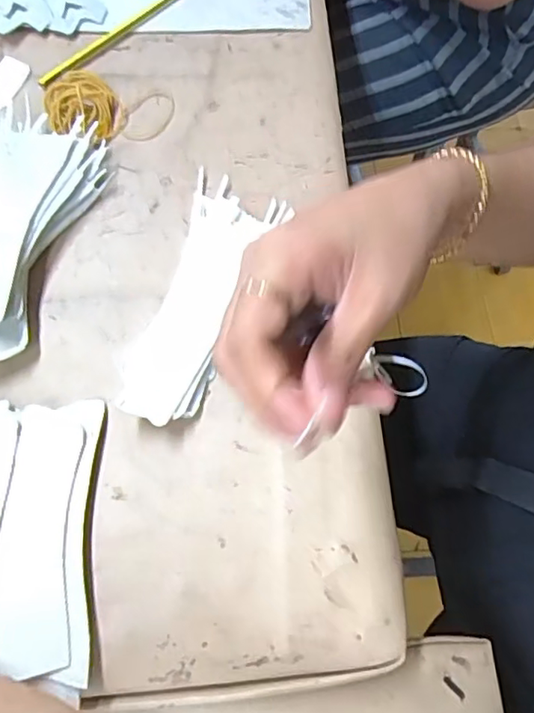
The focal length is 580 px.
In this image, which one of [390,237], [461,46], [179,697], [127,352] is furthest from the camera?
[461,46]

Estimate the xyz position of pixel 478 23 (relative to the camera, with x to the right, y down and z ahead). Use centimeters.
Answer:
(23.8, -37.5, 62.5)

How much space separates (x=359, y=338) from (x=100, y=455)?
22.3 centimetres

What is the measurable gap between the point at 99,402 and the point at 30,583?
4.41 inches

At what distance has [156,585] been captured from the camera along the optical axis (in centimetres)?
35.2

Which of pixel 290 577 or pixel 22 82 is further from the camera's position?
pixel 22 82

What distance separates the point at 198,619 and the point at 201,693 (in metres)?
0.04

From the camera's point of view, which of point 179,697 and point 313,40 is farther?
point 313,40

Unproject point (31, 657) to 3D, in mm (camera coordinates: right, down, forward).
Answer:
(-125, 160, 324)

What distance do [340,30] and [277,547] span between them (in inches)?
24.25

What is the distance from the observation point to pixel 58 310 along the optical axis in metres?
0.41

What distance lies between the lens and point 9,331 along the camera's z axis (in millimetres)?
391

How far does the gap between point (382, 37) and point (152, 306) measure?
1.569 feet

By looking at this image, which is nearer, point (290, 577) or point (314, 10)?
point (290, 577)

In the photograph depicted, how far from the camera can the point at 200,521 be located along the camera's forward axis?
36.4 centimetres

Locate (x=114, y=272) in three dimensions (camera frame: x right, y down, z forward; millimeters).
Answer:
(-111, -62, 427)

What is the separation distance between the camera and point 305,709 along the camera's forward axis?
14.08 inches

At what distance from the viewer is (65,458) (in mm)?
369

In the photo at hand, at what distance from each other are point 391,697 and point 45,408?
279mm

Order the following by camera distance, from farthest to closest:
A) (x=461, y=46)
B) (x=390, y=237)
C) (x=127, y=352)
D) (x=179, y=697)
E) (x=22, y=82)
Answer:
(x=461, y=46)
(x=22, y=82)
(x=127, y=352)
(x=179, y=697)
(x=390, y=237)

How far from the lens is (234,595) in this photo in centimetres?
34.8

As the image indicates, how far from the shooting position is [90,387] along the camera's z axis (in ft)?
1.29

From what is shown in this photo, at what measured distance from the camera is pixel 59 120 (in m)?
0.47
